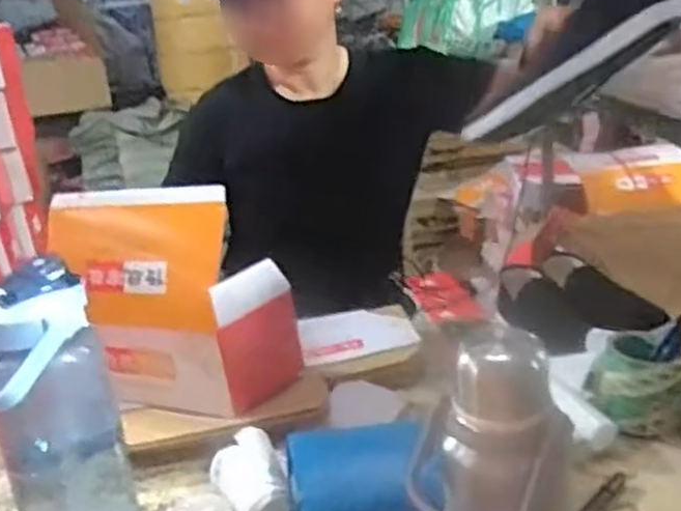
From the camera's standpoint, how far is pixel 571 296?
1.130m

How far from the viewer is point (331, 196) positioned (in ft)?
4.764

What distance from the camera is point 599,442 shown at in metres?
0.826

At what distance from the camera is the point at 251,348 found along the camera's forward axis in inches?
37.26

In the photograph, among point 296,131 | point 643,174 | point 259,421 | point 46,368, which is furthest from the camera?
point 643,174

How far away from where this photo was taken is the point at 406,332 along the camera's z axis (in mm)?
1171

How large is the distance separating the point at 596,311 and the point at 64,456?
28.51 inches

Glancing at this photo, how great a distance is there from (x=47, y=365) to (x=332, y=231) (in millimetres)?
829

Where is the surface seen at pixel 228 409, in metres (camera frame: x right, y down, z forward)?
(-0.132, 0.182, 0.924)

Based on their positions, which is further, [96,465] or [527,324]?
[527,324]

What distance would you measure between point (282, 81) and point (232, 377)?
0.619 metres

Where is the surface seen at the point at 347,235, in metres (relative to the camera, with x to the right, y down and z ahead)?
(0.013, -0.036, 1.471)

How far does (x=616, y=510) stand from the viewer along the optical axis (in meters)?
0.766

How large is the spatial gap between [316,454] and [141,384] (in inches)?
11.82

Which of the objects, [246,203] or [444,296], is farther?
[444,296]

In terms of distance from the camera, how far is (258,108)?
1.360 metres

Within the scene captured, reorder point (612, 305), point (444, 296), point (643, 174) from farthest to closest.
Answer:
point (444, 296), point (643, 174), point (612, 305)

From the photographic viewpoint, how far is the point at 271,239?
1444 mm

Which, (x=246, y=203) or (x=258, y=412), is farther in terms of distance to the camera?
(x=246, y=203)

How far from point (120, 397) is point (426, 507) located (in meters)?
0.466

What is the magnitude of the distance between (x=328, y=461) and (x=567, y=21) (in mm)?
643

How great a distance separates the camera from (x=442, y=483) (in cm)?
61.5

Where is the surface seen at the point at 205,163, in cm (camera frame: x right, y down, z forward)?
(-23.2, -15.9, 136.6)
